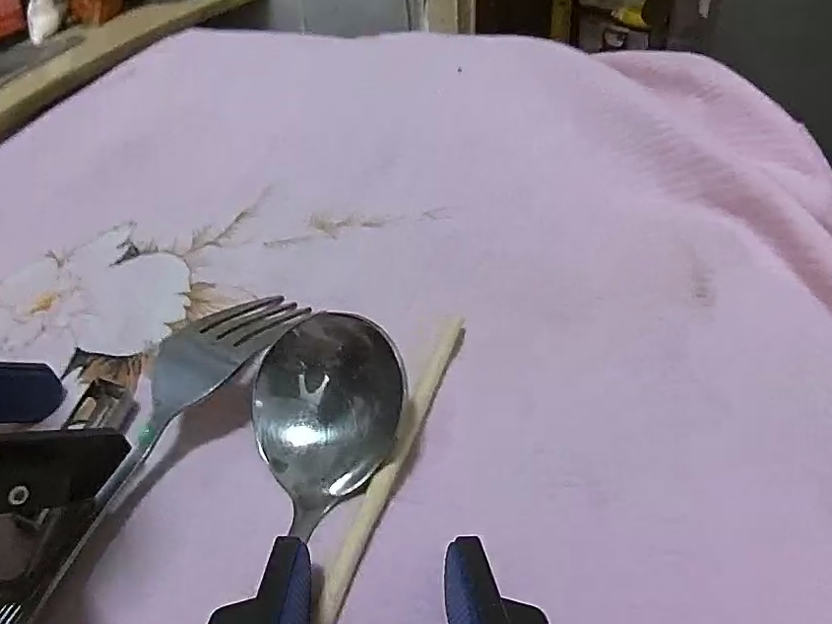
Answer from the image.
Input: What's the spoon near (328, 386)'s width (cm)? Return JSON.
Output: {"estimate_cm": 3.8}
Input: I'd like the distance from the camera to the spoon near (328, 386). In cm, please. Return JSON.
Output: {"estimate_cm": 14.3}
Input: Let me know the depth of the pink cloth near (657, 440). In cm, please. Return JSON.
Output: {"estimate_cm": 14.4}
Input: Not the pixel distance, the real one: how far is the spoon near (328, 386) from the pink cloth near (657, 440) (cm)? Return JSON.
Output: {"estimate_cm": 8.5}
